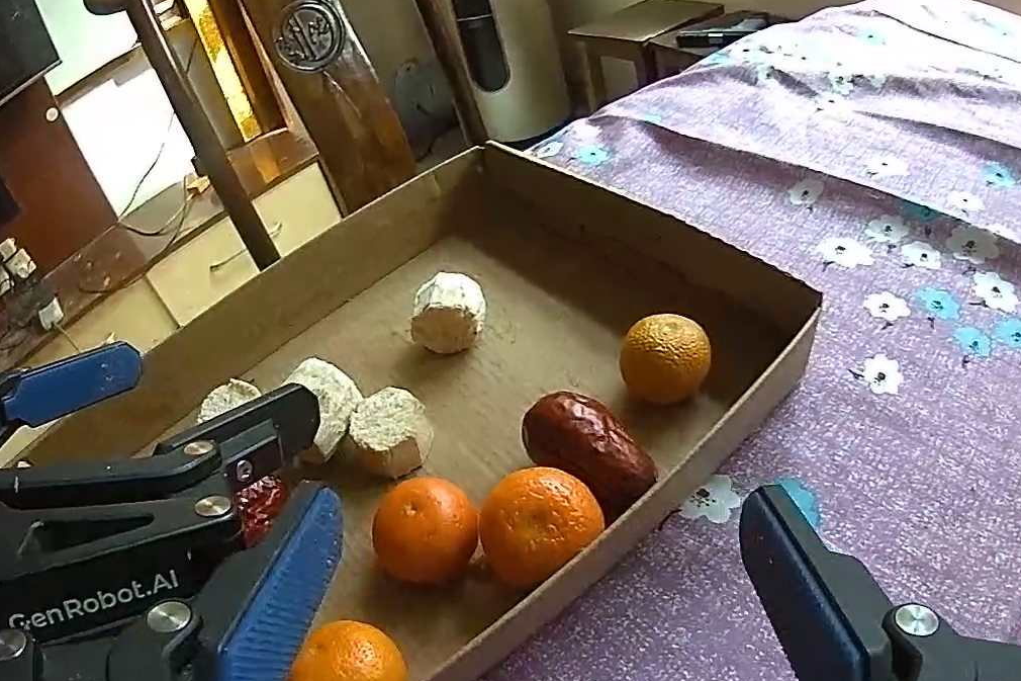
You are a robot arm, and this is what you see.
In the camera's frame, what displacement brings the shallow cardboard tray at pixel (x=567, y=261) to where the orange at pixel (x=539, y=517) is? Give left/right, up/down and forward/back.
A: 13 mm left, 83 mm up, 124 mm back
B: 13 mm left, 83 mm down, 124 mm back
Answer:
B
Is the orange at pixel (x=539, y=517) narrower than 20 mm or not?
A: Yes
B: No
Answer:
B
